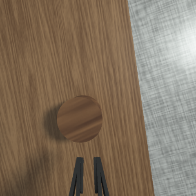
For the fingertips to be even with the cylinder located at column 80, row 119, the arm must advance 4.0 centimetres.
